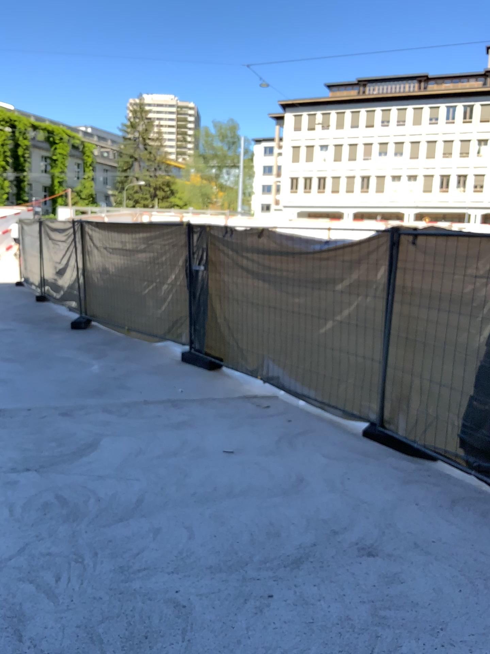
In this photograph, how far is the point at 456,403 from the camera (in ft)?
14.6

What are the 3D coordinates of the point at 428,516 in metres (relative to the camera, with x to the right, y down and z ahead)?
(1.13, 1.18, 3.41)

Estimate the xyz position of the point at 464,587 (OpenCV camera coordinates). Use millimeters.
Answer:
(1056, 1268, 2660)

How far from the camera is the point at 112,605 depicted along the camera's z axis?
241cm

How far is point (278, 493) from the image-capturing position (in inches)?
144

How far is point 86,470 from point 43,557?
1.17 m

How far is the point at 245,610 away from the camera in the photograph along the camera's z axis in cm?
241

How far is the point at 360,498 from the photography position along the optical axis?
11.9 ft

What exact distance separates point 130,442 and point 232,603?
2.32 meters

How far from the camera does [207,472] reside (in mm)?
3975

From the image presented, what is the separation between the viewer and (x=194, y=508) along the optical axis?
3.38 metres

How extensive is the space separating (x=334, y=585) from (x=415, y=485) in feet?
4.89

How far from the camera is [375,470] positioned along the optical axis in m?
4.16

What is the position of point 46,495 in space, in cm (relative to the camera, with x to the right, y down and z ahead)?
(-127, 108, 349)

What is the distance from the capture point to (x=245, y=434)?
193 inches
